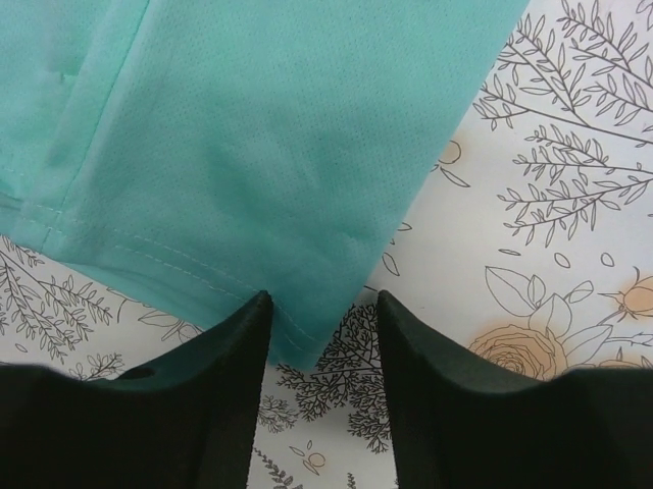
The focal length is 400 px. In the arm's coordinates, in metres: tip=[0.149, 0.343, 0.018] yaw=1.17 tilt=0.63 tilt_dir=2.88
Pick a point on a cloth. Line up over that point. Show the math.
Cloth: pixel (194, 145)
Going straight down, the gripper lands at: (323, 299)
Gap right in the picture ≈ -0.045 m
Gap up in the picture ≈ 0.056 m
Picture right, in the arm's axes = (cos(yaw), sin(yaw)) = (cos(1.17), sin(1.17)) = (0.390, 0.921)
Picture up, in the arm's axes = (-sin(yaw), cos(yaw)) = (-0.921, 0.390)
Move = gap right × picture right + gap up × picture up = -0.045 × (0.390, 0.921) + 0.056 × (-0.921, 0.390) = (-0.069, -0.020) m
Goal = tip + move = (0.149, 0.343) + (-0.069, -0.020) = (0.080, 0.323) m
Length of the move = √((-0.069)² + (-0.020)²) = 0.072 m
Already lined up (within 0.02 m)? 0.072 ≥ 0.02, so no
